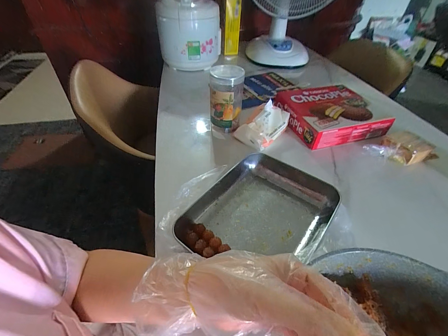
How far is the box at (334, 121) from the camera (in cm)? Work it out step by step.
Edges: (293, 131), (394, 117)
Real size: about 29.2 cm
Size in the image = sqrt((394 - 293)^2 + (131 - 117)^2) = 102 px
Focal length: about 230 px
Depth = focal length * real size / size in the image = 230 * 29.2 / 102 = 65.8 cm
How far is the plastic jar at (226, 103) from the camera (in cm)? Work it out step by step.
Edges: (227, 64), (224, 132)
Real size: about 17.4 cm
Size in the image = sqrt((227 - 224)^2 + (132 - 64)^2) = 68 px
Depth = focal length * real size / size in the image = 230 * 17.4 / 68 = 58.9 cm
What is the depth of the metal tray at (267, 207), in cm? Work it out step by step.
Edges: (177, 218), (333, 218)
Real size: about 27.9 cm
Size in the image = 333 - 177 = 156 px
Depth = focal length * real size / size in the image = 230 * 27.9 / 156 = 41.1 cm
